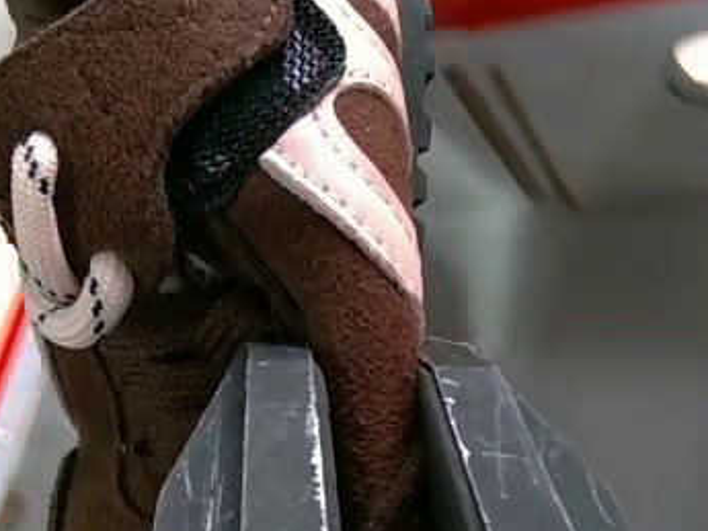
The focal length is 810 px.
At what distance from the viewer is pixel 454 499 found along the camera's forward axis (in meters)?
0.07

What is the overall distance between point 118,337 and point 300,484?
0.146ft

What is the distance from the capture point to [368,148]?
0.09 metres

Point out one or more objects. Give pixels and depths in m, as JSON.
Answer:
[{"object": "shoe", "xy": [181, 144], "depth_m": 0.090}]

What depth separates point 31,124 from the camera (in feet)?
0.30

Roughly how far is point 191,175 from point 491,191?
5.28 inches

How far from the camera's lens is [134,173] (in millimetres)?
88

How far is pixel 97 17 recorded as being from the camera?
0.302ft

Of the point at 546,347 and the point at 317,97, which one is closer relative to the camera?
the point at 317,97

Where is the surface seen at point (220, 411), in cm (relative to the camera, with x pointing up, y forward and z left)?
(-1.5, 7.9, 1.3)

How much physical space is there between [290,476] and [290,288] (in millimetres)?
27

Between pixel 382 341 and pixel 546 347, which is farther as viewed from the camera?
pixel 546 347

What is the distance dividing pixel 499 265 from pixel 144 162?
134 mm

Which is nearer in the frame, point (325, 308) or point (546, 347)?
point (325, 308)

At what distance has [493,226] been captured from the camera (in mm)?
213

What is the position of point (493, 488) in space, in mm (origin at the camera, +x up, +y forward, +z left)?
(-18, 66, -11)

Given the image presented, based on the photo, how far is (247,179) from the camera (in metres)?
0.09

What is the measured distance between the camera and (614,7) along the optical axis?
0.510ft
